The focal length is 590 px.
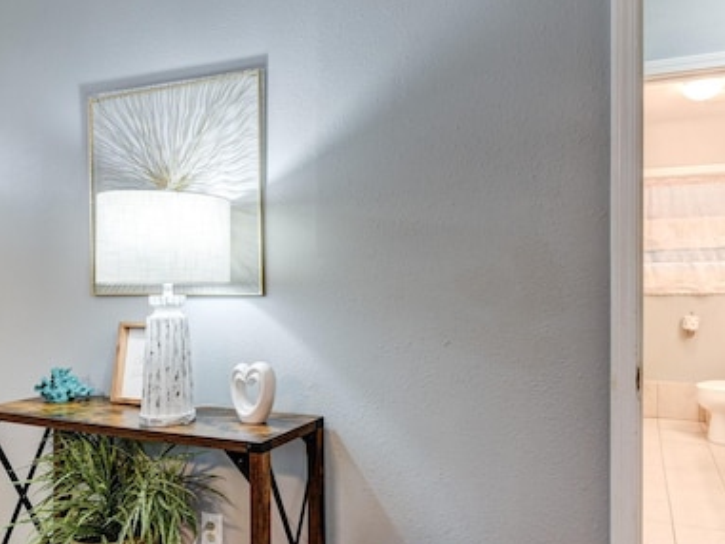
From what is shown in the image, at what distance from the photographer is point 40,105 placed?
7.23 ft

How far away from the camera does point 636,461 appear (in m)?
1.34

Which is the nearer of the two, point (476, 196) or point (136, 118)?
point (476, 196)

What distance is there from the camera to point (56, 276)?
217 cm

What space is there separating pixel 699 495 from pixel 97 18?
338 centimetres

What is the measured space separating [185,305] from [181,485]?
0.55 meters

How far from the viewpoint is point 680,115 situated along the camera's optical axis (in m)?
4.11

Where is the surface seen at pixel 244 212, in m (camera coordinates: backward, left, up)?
(-1.81, 0.36, 0.18)

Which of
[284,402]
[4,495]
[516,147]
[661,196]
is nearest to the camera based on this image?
[516,147]

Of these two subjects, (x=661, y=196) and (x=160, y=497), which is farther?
(x=661, y=196)

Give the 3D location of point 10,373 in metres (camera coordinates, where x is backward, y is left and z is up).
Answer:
(-2.27, 1.32, -0.38)

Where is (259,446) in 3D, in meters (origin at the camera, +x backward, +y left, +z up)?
(-1.40, 0.24, -0.41)

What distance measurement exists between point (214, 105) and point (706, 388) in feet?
11.5

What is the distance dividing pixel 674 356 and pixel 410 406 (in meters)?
3.47

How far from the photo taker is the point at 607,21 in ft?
4.53

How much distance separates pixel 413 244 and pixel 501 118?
0.40 m

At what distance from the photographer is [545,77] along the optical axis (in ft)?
4.75

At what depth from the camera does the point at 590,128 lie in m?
1.40

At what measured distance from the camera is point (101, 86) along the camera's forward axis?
207 centimetres

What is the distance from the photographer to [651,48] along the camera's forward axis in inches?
90.7

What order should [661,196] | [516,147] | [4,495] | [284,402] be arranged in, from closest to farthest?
[516,147] < [284,402] < [4,495] < [661,196]

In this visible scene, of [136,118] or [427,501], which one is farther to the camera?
[136,118]

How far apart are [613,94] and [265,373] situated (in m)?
1.12
